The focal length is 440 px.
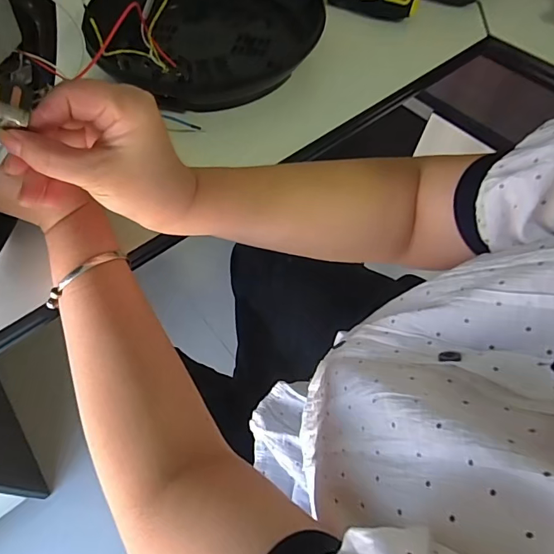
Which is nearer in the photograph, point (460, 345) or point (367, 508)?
point (367, 508)

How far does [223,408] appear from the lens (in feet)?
1.749

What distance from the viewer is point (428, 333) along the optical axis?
0.279 meters

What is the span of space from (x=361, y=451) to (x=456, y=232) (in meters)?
0.177

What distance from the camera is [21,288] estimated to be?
0.322 meters

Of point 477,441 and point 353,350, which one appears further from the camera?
point 353,350

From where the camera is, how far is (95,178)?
224 millimetres

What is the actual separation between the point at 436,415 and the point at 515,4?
536 millimetres

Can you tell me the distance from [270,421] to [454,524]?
0.284 m

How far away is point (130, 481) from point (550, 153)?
292 mm

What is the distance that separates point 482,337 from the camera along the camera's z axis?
0.261m

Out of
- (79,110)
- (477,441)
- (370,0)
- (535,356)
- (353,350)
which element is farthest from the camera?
(370,0)

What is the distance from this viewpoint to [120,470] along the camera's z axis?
0.782ft

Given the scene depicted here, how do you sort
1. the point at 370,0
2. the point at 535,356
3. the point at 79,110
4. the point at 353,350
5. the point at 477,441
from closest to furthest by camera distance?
the point at 477,441, the point at 79,110, the point at 535,356, the point at 353,350, the point at 370,0

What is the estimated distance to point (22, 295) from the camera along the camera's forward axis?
319mm

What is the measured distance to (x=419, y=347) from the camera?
0.905 feet

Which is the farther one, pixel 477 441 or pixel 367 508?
pixel 367 508

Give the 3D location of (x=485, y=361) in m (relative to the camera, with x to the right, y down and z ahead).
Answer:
(0.102, 0.041, 0.249)

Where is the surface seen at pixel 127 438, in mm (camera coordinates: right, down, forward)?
(-86, 89, 244)

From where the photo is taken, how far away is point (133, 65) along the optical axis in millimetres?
440

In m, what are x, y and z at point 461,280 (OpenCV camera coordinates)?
(0.104, 0.000, 0.281)

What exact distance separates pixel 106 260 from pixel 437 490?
22.5 centimetres

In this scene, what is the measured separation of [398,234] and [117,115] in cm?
22.6
